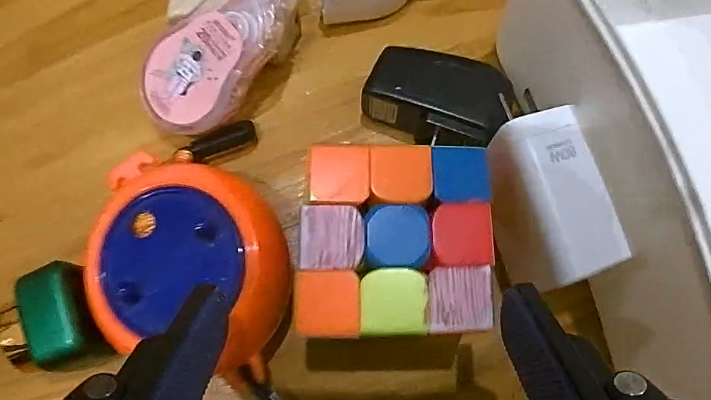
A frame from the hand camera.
(1) Hey, can you tell me if the colourful puzzle cube at (x=395, y=240) is narrower than 3 cm?
Solution: No.
(2) How must the colourful puzzle cube at (x=395, y=240) translate in the camera frame (left/right, up/down, forward/back) to arrive where the white bin at (x=571, y=29) is? I need it in cm. Positive means left and up and forward.
Solution: [-5.7, 6.4, 0.7]
(3) Given the white charger, is the pink case at (x=208, y=59) left or right of it in the image?
Solution: left
(4) Horizontal direction for moving the green plug to the black adapter? (left/right)
Solution: right
